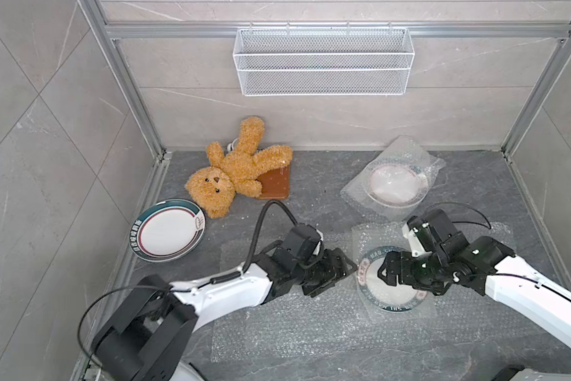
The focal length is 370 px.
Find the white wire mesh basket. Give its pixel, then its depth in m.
(362, 67), 0.896 m
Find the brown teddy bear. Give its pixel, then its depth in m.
(213, 190), 1.019 m
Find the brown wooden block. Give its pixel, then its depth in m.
(275, 181), 1.107 m
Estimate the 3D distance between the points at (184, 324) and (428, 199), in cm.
83.1
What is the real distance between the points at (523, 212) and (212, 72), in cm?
98.8
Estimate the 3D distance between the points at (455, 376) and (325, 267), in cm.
37.3
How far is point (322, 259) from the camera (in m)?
0.788
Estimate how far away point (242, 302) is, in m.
0.578
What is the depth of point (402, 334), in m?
0.852
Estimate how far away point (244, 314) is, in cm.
88.1
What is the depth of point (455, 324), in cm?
86.4
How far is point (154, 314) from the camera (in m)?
0.492
